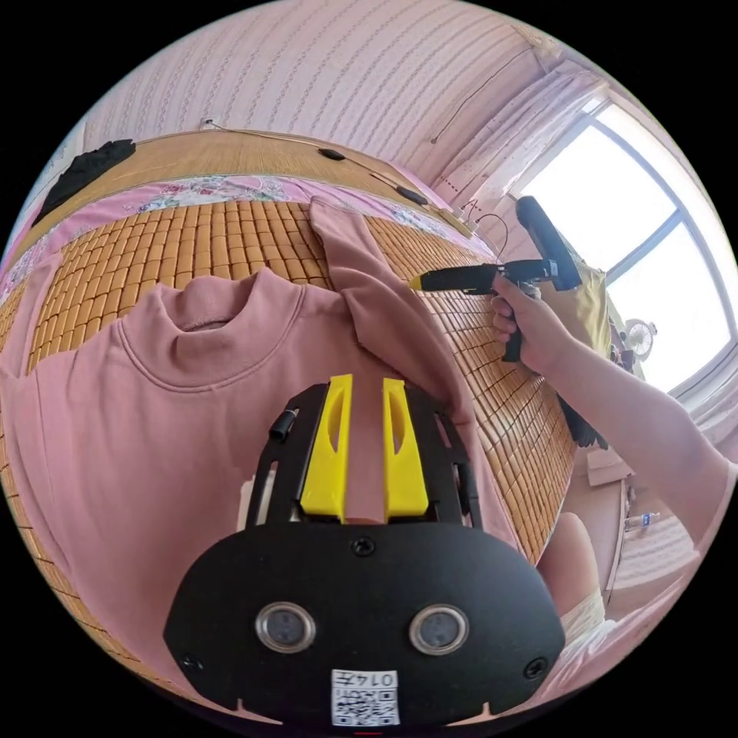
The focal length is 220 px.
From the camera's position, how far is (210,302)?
0.189 m

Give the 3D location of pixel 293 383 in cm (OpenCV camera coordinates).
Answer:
(-8.0, 0.8, 21.2)

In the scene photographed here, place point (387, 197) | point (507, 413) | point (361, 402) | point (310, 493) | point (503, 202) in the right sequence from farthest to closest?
point (503, 202) > point (387, 197) > point (507, 413) > point (361, 402) > point (310, 493)

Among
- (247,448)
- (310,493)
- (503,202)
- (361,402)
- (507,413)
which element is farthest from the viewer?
(503,202)

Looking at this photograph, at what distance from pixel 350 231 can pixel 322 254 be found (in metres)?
0.141

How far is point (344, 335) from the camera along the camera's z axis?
269 millimetres

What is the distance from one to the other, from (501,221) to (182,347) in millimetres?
2197

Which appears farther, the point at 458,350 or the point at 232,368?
the point at 458,350

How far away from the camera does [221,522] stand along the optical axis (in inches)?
5.01

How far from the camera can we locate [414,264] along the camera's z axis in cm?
48.1

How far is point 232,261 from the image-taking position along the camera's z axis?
0.252 metres

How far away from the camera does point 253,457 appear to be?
16.6 centimetres

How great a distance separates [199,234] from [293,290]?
226 millimetres

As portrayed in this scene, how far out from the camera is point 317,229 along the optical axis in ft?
1.166

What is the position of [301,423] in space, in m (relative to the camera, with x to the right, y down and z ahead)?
(-0.030, 0.020, 0.088)

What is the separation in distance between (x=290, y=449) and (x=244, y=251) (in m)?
0.340

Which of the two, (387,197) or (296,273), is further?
(387,197)

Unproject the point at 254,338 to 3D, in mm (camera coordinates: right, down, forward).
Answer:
(-119, -38, 198)

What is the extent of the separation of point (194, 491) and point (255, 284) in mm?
214

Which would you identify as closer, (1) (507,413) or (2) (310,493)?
(2) (310,493)

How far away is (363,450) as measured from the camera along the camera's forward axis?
8.63 inches

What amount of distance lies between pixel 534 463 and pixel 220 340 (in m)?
0.600

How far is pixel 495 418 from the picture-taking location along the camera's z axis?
372mm
